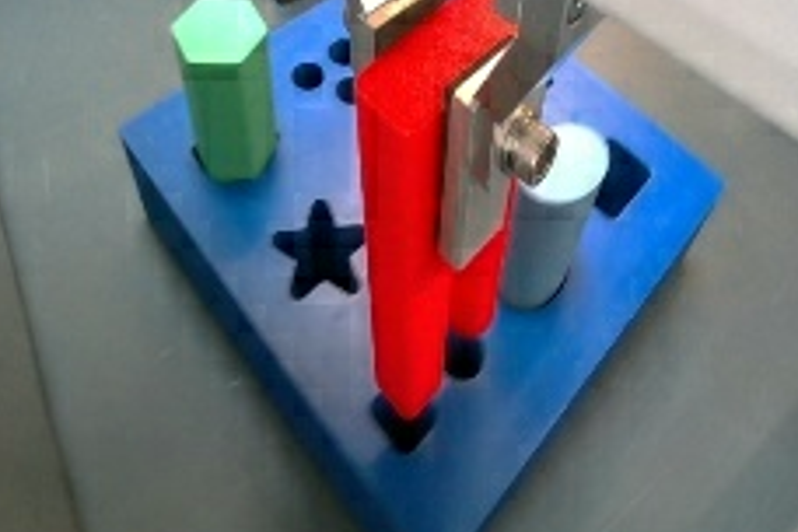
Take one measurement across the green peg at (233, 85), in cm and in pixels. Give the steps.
Physical span: about 3.6 cm
Endpoints: (185, 96), (268, 78)
Apparent span = sqrt((268 - 185)^2 + (96 - 78)^2) = 85 px
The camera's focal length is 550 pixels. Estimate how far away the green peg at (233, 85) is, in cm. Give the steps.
Distance = focal length * physical span / apparent span = 550 * 3.6 / 85 = 23.3 cm
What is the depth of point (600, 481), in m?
0.267
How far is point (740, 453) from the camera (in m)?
0.279
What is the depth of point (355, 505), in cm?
23.5
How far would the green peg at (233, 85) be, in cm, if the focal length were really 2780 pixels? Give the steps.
Distance = focal length * physical span / apparent span = 2780 * 3.6 / 85 = 117.7 cm
